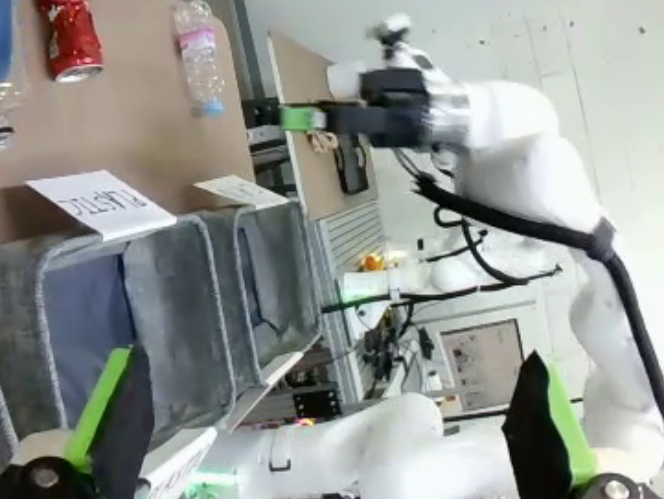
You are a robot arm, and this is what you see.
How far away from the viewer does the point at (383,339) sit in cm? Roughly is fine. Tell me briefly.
Its depth is about 217 centimeters.
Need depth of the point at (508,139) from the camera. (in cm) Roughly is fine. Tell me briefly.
Approximately 75 centimeters.
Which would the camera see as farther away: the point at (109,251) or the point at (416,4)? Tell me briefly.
That would be the point at (416,4).
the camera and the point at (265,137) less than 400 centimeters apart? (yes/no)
Yes
